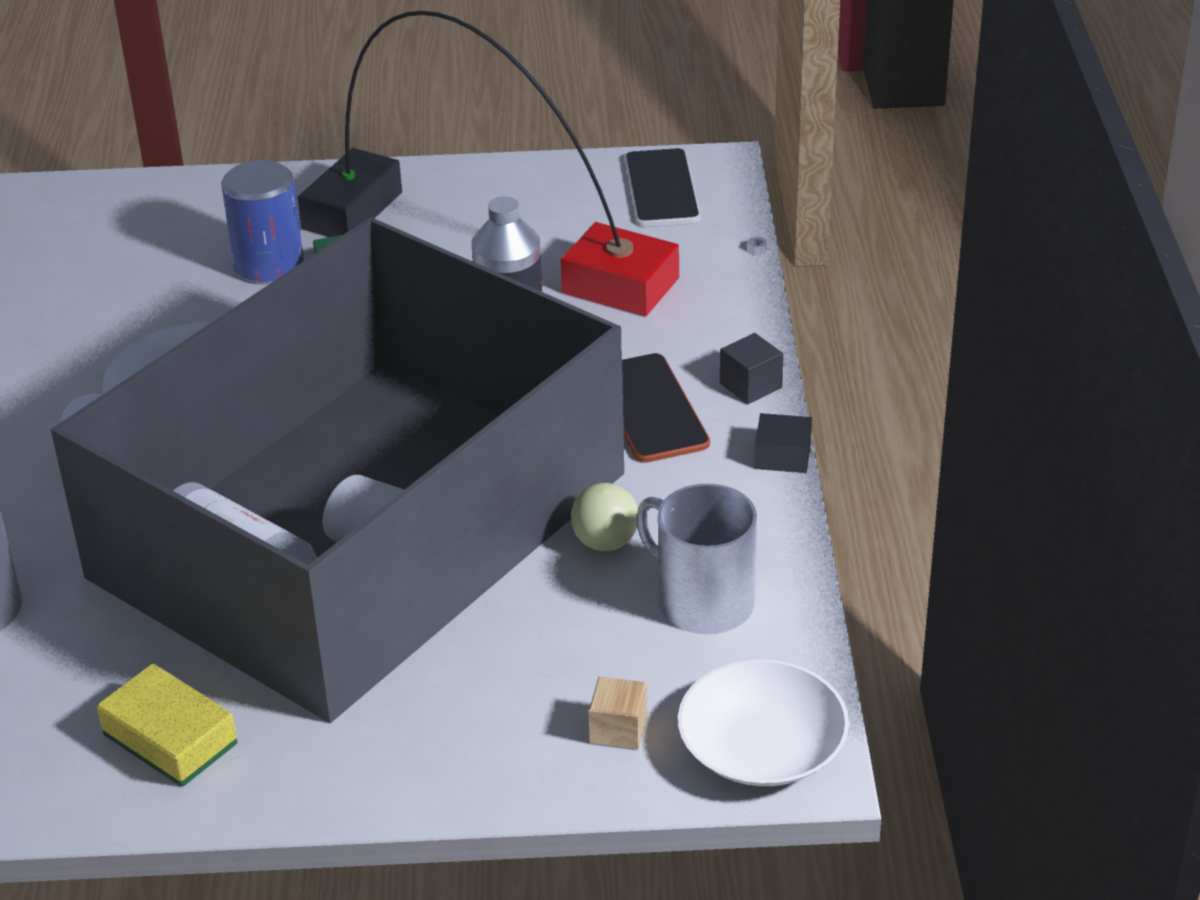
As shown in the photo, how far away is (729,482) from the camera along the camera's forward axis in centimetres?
209.9

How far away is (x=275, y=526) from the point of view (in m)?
1.967

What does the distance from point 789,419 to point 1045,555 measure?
341 mm

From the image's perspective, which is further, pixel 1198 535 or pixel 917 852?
pixel 917 852

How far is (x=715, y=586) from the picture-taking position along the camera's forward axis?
1.908m

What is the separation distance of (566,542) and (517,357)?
0.191 meters

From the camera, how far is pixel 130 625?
1.969 metres

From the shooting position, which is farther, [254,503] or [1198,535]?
[254,503]

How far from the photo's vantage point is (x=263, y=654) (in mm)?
1882

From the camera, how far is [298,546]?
1943mm

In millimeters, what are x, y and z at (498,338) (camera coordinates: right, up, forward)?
(-95, 104, 2117)

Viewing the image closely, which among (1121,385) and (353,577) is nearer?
(353,577)

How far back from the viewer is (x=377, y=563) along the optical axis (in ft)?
6.028

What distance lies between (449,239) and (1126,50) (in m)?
2.477

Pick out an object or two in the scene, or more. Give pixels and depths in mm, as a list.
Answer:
- sponge (167, 724): 1827 mm
- phone (658, 411): 2171 mm

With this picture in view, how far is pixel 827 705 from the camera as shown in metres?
1.846

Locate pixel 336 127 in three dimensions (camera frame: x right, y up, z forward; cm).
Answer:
(-50.6, 62.0, 435.3)

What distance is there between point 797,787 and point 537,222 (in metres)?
0.851
